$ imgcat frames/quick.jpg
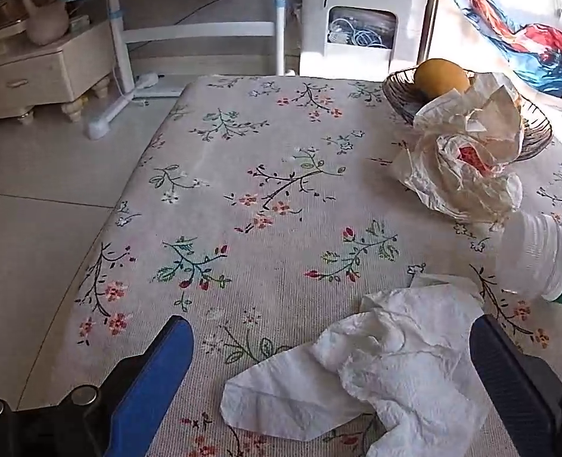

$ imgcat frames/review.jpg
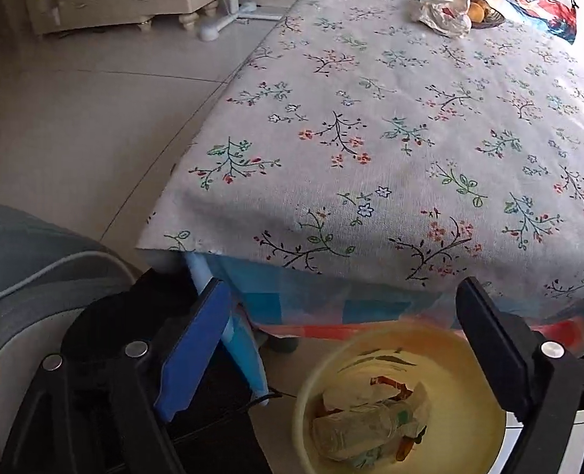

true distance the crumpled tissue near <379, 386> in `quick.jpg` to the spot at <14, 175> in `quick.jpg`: 129 cm.
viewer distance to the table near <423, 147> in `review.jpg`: 21 cm.
